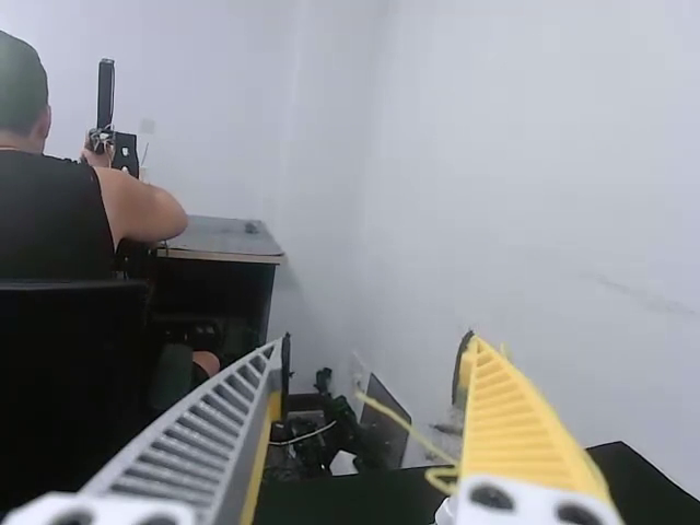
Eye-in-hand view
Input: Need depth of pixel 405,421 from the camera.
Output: 1390 mm or so.
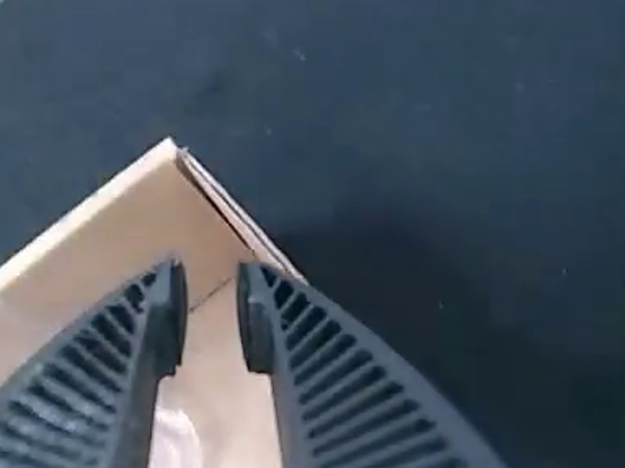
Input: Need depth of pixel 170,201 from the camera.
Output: 163 mm or so.
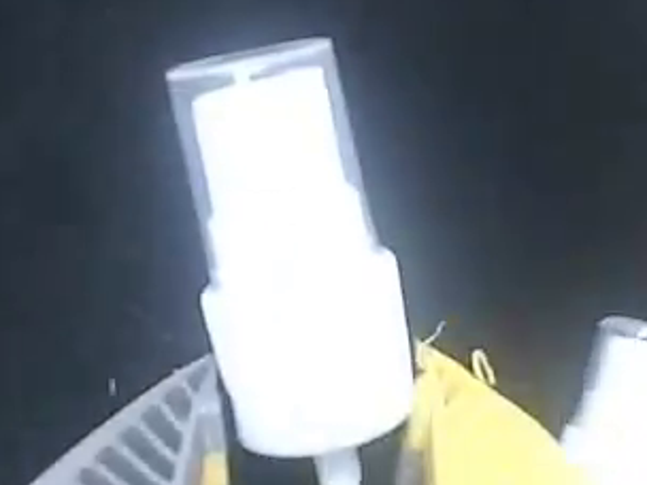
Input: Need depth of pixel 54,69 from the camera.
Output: 168 mm or so.
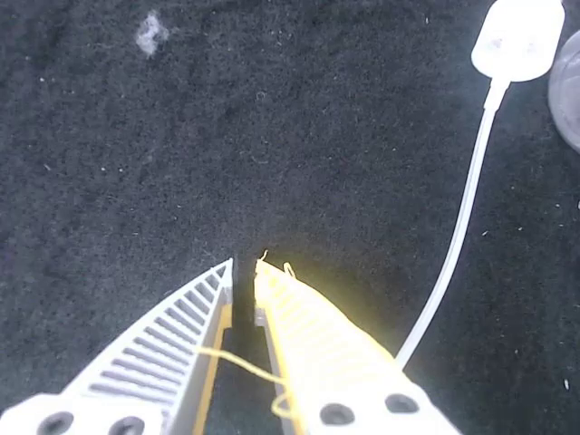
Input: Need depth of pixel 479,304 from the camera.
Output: 149 mm or so.
